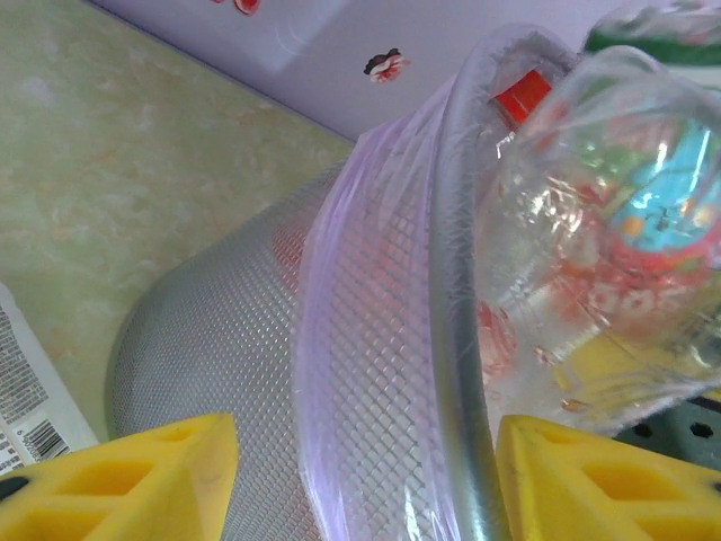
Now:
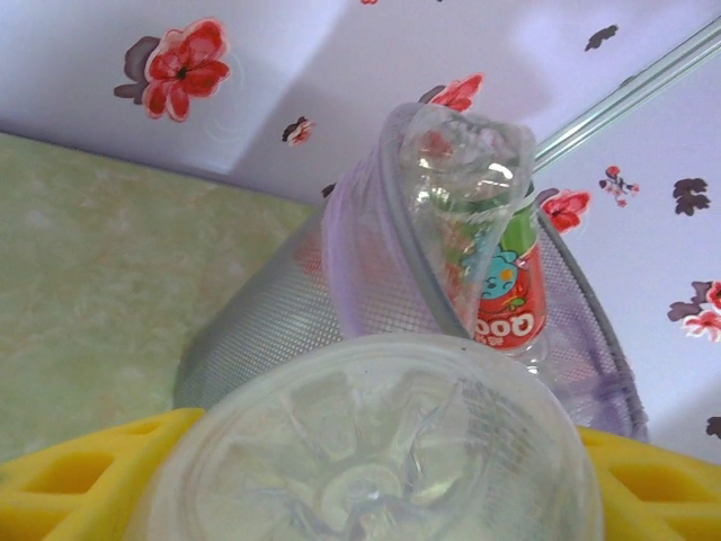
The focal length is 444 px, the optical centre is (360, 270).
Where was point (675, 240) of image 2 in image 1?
out of view
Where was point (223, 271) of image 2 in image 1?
[250, 210]
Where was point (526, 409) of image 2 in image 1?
moved
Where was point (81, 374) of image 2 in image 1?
[37, 295]
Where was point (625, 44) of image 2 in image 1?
out of view
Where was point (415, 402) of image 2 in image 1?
moved
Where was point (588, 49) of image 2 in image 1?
out of view
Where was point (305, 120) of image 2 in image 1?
[398, 53]
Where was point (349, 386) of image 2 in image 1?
moved
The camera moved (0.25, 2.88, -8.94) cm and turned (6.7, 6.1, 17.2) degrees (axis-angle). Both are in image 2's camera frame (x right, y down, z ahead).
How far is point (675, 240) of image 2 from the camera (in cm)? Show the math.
Match in image 1: out of view, so can't triangulate
Depth by eye ≈ 66.9 cm
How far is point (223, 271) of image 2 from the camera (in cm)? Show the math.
Match in image 1: (250, 210)
Lens distortion: small
Without the rotation = (250, 210) rotated by (-6.7, -6.1, -17.2) degrees = (194, 304)
Parallax in y = 304 - 271 = 33 px
Pixels from centre = 304 - 270 = 34 px
Depth = (focal length * move down - pixels from centre * move ahead) / parallax = (444 * 2.88 - 34 * (-8.94)) / 33 = (1278.72 - (-303.96)) / 33 = 1582.68 / 33 = 48.0 cm
